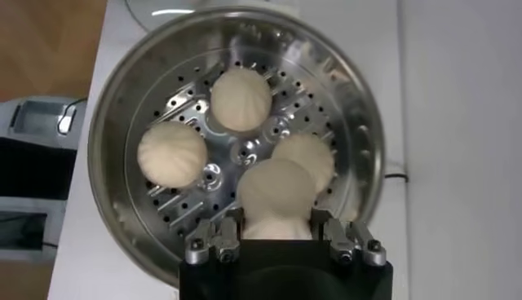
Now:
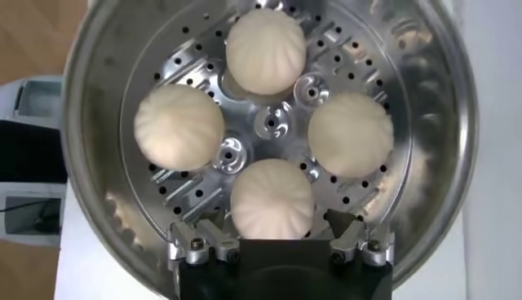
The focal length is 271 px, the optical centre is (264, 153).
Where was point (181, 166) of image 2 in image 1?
[173, 184]
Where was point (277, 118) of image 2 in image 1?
[248, 149]
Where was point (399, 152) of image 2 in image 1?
[341, 179]
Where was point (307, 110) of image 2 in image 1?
[271, 144]
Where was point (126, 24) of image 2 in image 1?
[137, 77]
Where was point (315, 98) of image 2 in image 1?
[278, 134]
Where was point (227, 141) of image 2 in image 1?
[208, 166]
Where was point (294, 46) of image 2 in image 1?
[262, 98]
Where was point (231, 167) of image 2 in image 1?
[210, 186]
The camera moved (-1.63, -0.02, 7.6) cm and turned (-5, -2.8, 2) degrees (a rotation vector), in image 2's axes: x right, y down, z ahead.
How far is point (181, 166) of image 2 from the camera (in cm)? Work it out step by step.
Match in image 1: (173, 184)
Lens distortion: small
With the camera's turn undone = (173, 184) rotated by (5, 2.8, -2) degrees = (189, 163)
Parallax in x = 189 - 181 = 8 px, too small to triangulate
Depth: about 23.0 cm
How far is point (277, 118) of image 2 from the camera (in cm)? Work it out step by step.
Match in image 1: (248, 149)
Lens distortion: small
With the camera's turn undone = (248, 149) rotated by (5, 2.8, -2) degrees = (261, 126)
Parallax in x = 261 - 277 = -16 px
Pixels from centre = 261 - 264 = -3 px
Depth = (focal length * move right - pixels from centre * move ahead) / parallax = (271 * (-1.63) - (-3) * 7.6) / (-16) = (-441.73 - (-22.8)) / (-16) = -418.93 / (-16) = 26.2 cm
